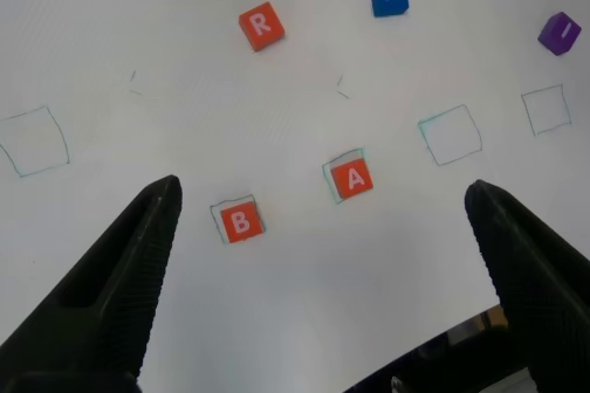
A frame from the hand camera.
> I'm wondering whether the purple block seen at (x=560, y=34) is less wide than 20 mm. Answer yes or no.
No
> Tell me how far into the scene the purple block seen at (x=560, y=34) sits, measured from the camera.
383 mm
